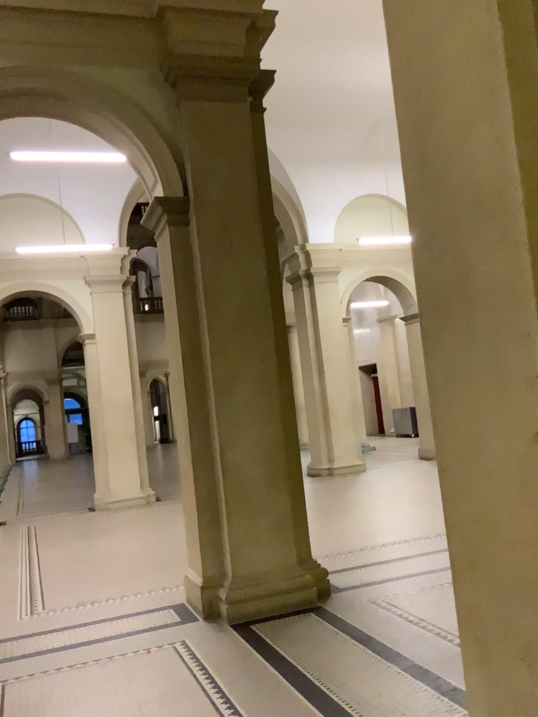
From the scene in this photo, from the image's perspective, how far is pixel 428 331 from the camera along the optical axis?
212 cm

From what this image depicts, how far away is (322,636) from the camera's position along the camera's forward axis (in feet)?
15.2

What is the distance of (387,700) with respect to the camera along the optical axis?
11.7 feet

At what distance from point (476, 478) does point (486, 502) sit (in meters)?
0.07

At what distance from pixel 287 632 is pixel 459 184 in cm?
364

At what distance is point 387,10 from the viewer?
219 cm

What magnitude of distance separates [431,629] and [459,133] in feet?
11.4

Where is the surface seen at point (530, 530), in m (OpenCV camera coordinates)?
(0.65, 0.42, 1.78)

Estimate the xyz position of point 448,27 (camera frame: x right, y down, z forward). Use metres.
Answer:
(0.49, -0.89, 1.94)

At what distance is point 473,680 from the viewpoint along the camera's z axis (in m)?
2.08

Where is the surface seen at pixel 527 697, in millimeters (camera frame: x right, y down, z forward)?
(659, 864, 1839)

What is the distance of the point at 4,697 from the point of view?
426 cm

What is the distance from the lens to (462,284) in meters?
1.98

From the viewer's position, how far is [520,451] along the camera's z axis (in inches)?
71.1

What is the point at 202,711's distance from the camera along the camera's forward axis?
372cm
